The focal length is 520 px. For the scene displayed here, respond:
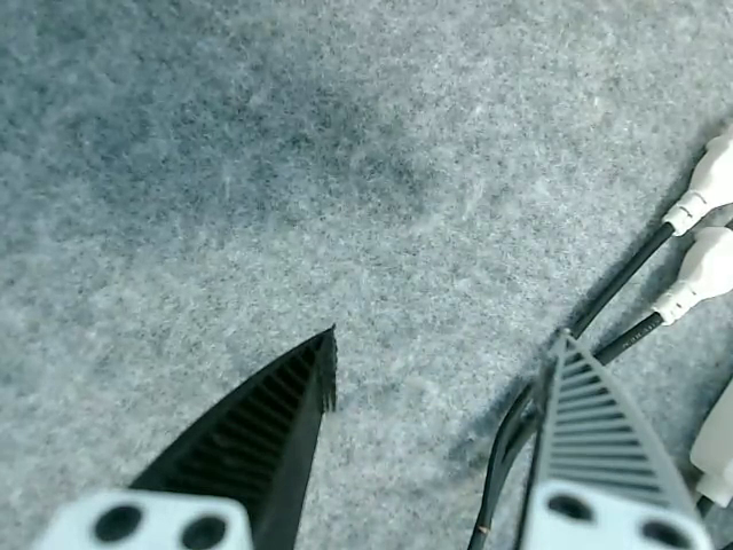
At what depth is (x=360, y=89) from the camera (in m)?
0.22

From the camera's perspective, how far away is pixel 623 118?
0.759 feet

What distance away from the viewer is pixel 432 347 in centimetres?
21.6

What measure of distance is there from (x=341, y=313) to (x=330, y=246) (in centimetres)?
2.8

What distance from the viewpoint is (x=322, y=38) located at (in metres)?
0.23

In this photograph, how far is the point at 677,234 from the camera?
230 mm

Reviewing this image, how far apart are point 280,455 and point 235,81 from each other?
17.9 centimetres

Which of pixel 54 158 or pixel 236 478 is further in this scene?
pixel 54 158

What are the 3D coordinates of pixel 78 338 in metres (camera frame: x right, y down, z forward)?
(-0.114, 0.024, 0.205)

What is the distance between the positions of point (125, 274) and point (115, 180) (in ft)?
0.13

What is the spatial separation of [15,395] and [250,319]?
9.3 cm

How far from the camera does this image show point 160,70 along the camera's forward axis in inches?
8.66

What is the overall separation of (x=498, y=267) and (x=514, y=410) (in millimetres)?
61

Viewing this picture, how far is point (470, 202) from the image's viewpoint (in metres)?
0.22

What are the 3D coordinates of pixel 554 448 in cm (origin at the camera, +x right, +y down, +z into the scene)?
(3.4, 3.1, 9.3)

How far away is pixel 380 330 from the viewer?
0.21 metres

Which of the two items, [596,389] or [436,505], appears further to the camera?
[436,505]

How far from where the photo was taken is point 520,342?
0.22m

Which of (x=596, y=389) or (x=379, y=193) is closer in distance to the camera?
(x=596, y=389)

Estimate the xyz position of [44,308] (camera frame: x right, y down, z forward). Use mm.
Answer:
(-128, 12, 206)

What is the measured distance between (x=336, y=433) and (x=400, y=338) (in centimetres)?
4.6
